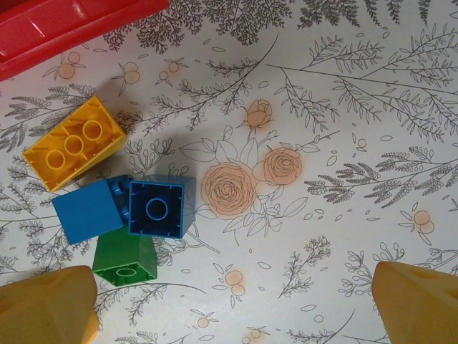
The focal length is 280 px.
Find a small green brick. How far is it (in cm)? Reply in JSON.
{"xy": [125, 259], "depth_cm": 17.6}
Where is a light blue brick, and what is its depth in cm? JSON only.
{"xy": [89, 210], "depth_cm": 17.3}
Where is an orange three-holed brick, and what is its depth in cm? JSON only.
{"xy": [74, 152], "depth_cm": 18.2}
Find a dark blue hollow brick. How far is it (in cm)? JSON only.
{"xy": [157, 208], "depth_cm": 16.8}
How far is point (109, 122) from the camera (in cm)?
17.9
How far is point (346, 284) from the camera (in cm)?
20.0
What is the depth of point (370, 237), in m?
0.196
